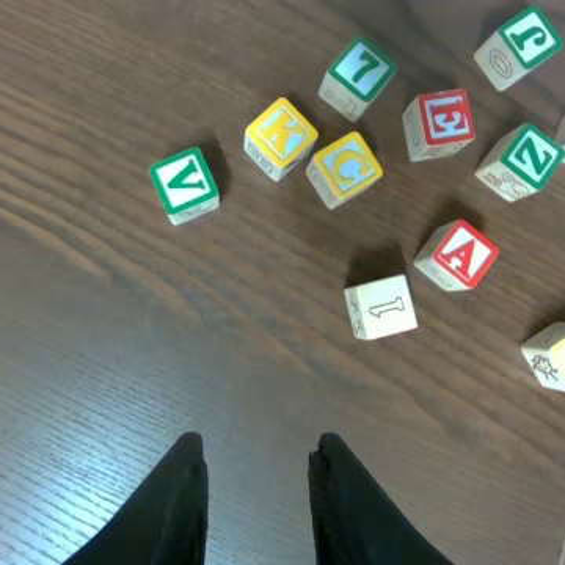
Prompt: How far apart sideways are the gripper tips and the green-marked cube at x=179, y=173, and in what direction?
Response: 0.040 m to the left

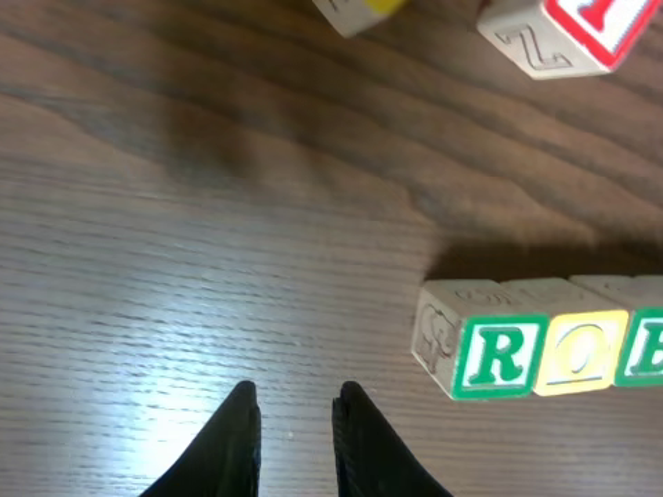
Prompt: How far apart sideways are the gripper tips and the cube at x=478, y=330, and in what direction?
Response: 0.057 m to the right

